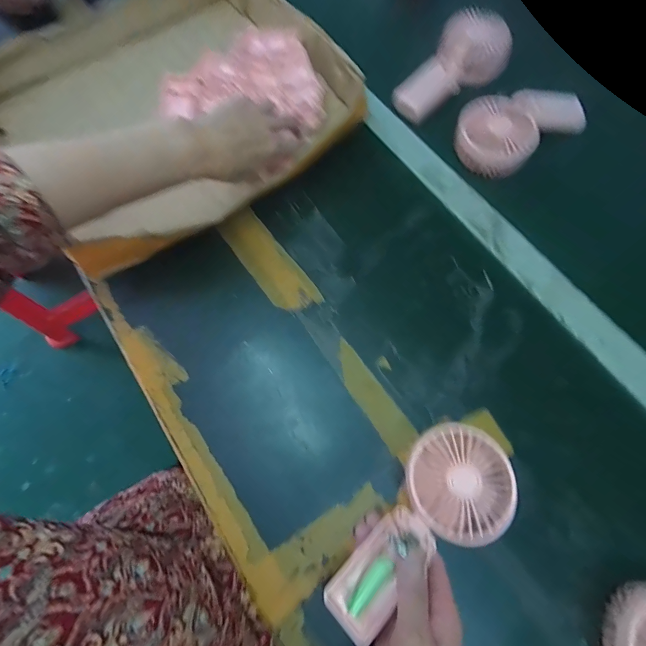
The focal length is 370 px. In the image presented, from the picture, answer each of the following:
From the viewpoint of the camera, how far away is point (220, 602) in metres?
0.28

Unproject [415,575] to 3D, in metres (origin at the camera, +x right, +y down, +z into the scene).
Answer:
(0.070, 0.192, 0.282)

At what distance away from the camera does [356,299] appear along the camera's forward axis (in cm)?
41.1

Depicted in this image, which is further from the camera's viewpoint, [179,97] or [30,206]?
[179,97]

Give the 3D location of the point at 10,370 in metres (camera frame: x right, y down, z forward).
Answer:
(-0.991, 0.151, 1.176)

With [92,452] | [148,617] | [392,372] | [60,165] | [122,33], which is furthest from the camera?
[92,452]

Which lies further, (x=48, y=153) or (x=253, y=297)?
(x=253, y=297)

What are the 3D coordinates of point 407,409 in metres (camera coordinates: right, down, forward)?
(0.083, 0.085, 0.366)

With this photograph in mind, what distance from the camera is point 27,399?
3.800 feet

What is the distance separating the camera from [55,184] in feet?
0.90

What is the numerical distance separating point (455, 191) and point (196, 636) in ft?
1.58

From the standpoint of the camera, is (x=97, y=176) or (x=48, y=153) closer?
(x=48, y=153)

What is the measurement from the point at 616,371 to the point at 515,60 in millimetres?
677

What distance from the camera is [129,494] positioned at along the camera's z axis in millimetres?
430

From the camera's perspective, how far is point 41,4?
576 mm

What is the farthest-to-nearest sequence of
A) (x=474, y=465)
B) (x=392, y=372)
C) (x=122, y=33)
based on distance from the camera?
(x=122, y=33) → (x=392, y=372) → (x=474, y=465)

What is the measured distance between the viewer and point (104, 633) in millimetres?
193

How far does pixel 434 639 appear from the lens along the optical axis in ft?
0.84

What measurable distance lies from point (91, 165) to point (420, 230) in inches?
12.94

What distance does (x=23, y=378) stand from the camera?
1.18 metres

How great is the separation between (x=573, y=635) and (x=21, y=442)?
4.485ft

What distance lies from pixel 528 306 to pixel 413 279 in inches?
4.97

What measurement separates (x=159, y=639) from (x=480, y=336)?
35.8 centimetres
